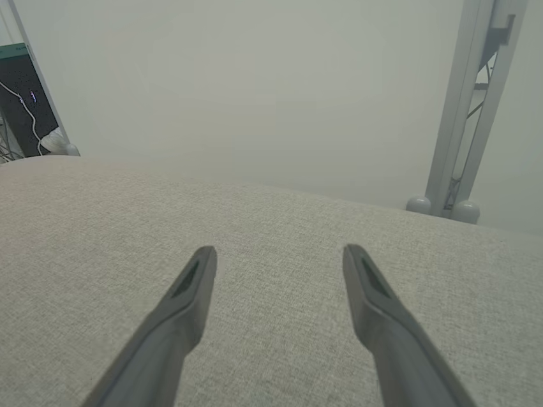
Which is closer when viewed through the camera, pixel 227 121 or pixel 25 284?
pixel 25 284

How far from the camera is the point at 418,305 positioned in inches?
6.57

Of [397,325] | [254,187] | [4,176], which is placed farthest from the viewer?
[4,176]

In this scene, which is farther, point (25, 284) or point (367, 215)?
point (367, 215)

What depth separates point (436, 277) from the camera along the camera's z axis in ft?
0.619

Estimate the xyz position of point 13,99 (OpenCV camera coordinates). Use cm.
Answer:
(-118.0, -47.3, 145.0)

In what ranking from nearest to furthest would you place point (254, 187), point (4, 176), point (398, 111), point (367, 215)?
point (367, 215) → point (254, 187) → point (4, 176) → point (398, 111)

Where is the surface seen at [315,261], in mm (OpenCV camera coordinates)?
(29, 39, 205)

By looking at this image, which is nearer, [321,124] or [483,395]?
[483,395]

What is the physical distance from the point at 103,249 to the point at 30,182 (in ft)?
0.740

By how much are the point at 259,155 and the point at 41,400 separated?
557 mm

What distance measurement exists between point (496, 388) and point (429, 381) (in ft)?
0.327

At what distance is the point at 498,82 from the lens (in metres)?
0.426

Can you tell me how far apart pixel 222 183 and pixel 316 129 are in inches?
10.75

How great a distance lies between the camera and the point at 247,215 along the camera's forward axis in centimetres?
27.0

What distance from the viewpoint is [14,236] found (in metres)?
0.256

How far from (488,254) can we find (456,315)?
7.8 centimetres

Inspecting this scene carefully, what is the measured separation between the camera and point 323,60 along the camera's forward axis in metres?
0.511

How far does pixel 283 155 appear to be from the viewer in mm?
624

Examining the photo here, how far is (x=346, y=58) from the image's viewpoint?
0.494m

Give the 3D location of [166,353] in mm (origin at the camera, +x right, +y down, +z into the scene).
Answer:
(-23, 33, 66)

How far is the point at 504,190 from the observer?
1.573ft

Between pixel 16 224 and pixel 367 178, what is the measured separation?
0.495 meters
